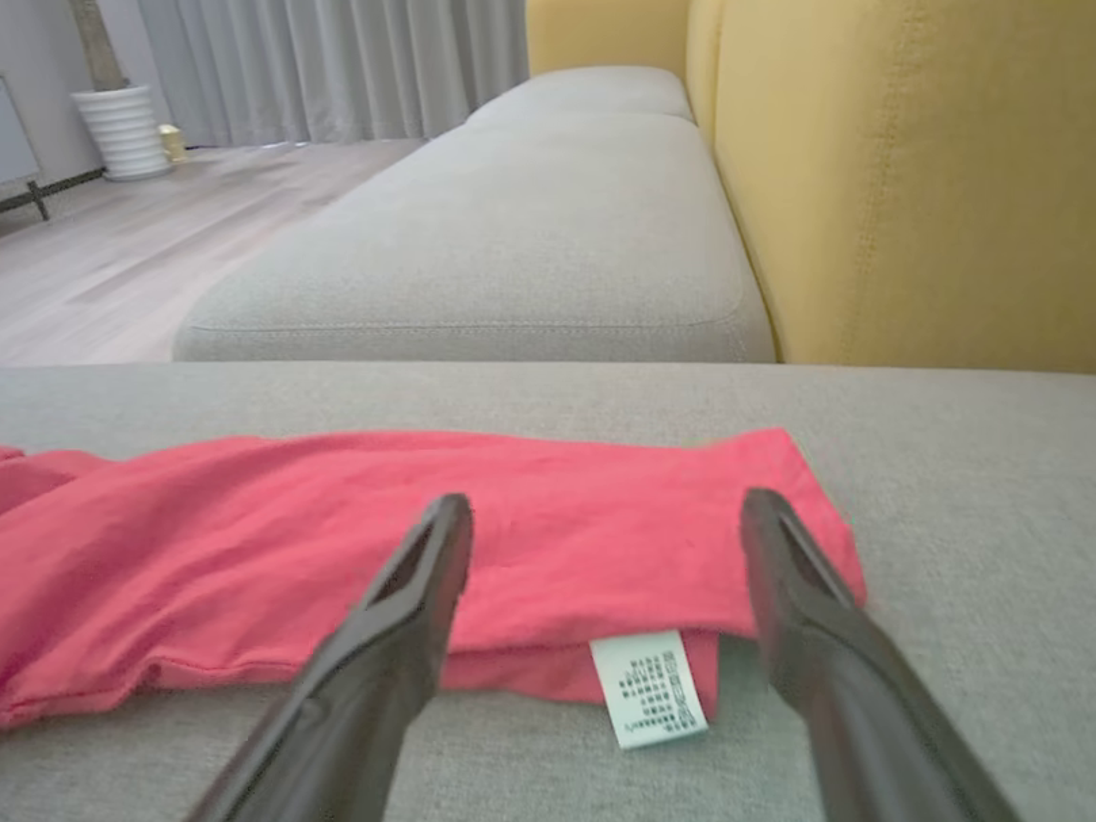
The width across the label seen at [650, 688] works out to 2.5 centimetres.
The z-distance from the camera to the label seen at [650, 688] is 18.6 centimetres.
